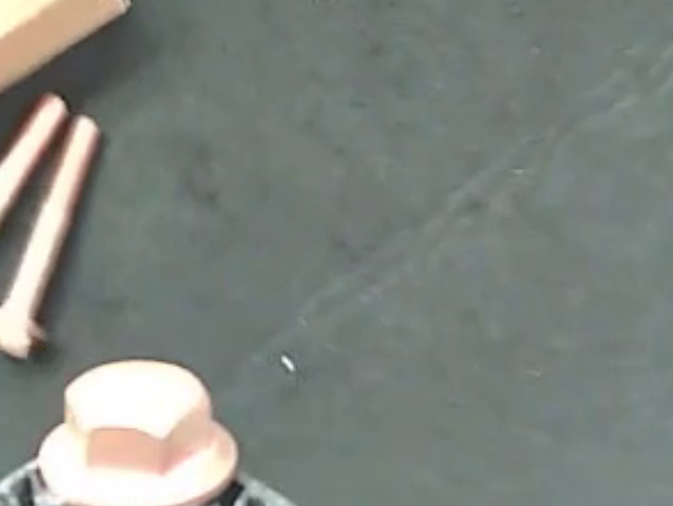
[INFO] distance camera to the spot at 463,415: 13.0 in
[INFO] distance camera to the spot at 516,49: 14.8 in
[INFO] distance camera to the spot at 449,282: 13.7 in
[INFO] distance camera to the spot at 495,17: 14.9 in
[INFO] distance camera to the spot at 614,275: 13.6 in
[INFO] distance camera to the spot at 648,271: 13.6 in
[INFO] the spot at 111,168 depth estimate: 14.4 in
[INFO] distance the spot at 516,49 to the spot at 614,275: 3.4 in
